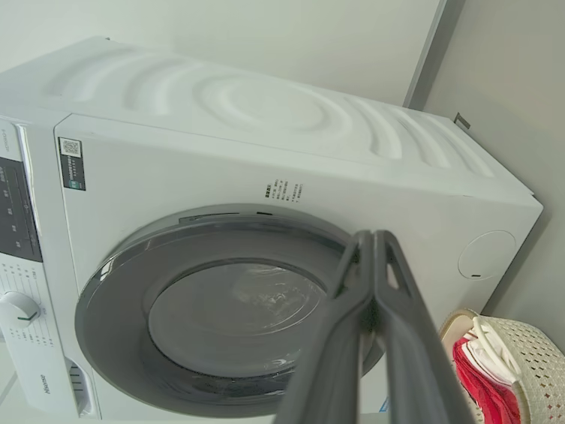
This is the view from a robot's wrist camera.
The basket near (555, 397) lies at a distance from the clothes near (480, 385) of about 0.107 m.
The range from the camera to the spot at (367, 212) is 0.510 m.
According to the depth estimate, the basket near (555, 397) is 0.389 m from the camera.
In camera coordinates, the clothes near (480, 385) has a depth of 0.479 m.
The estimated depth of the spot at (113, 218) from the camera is 0.509 m.
